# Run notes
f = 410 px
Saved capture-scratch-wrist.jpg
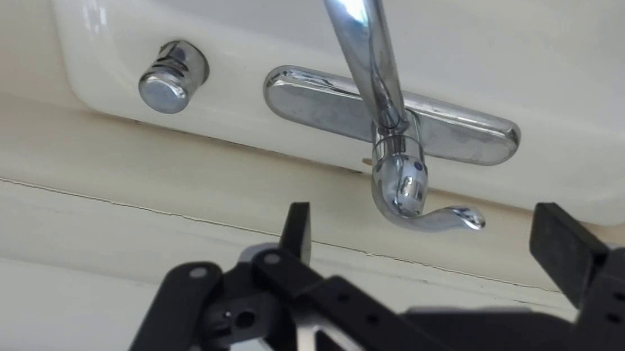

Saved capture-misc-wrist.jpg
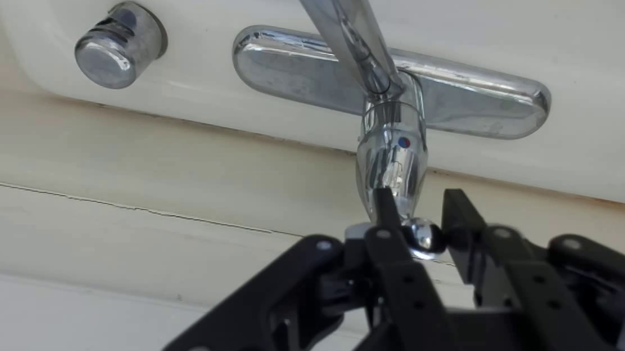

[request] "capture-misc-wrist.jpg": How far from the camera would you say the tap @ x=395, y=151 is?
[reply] 25.0 cm
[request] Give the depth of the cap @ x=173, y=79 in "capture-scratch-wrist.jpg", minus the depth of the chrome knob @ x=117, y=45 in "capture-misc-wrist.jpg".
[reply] 5.7 cm
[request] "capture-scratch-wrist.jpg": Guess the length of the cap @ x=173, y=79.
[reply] 6.8 cm
